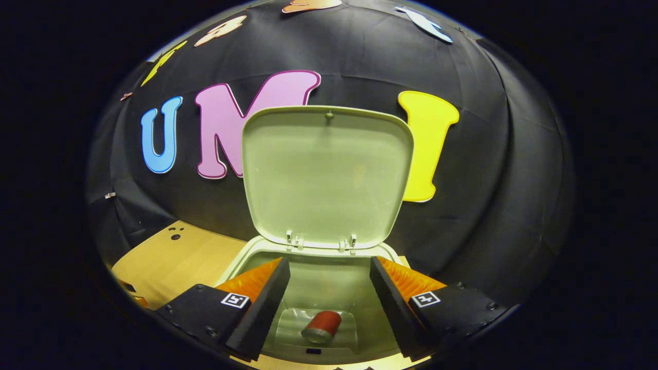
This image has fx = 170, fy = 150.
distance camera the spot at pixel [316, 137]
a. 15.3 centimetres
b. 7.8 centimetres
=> a.
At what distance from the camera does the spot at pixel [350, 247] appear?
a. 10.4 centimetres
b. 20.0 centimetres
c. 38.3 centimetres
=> b.
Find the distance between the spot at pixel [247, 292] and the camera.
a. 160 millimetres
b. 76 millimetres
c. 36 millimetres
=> b.
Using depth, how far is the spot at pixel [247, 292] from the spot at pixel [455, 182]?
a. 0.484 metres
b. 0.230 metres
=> a.
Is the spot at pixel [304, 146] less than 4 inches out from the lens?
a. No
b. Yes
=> a.
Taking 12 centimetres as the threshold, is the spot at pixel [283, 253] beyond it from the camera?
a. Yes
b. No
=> a.
